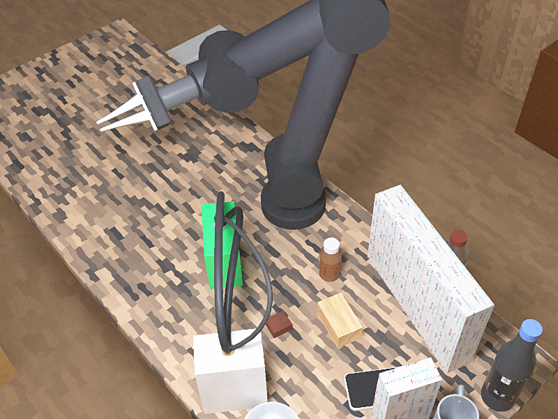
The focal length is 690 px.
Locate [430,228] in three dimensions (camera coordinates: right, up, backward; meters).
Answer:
(0.267, -0.032, -1.211)

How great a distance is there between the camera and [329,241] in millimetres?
1319

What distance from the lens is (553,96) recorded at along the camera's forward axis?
8.185 feet

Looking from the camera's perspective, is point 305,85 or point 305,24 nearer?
point 305,24

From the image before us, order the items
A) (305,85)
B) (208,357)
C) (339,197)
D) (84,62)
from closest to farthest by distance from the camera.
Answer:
(208,357) < (305,85) < (339,197) < (84,62)

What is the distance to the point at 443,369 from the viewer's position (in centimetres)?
124.5

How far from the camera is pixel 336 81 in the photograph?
1206 mm

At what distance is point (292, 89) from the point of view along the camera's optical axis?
2939 millimetres

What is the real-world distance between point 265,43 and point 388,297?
0.540 metres

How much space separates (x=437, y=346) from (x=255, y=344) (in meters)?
0.345

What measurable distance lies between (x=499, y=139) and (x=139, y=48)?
150.7 cm

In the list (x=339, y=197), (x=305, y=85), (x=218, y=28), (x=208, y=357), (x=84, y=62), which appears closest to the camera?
(x=208, y=357)

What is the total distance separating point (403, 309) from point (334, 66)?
1.581ft

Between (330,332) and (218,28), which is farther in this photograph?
(218,28)

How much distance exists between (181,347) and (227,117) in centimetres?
63.6

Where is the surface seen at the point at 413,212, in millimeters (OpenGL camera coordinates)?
(242, -6, -1234)

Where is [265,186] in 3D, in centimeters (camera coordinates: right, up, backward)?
(-3.0, 5.1, -150.0)

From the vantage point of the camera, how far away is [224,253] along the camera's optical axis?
1.288m

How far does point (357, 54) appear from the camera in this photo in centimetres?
118.4

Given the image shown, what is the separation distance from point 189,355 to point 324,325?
0.260 m

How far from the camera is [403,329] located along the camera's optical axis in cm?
130.3

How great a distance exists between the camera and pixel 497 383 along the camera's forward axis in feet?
3.728

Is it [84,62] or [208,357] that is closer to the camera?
[208,357]
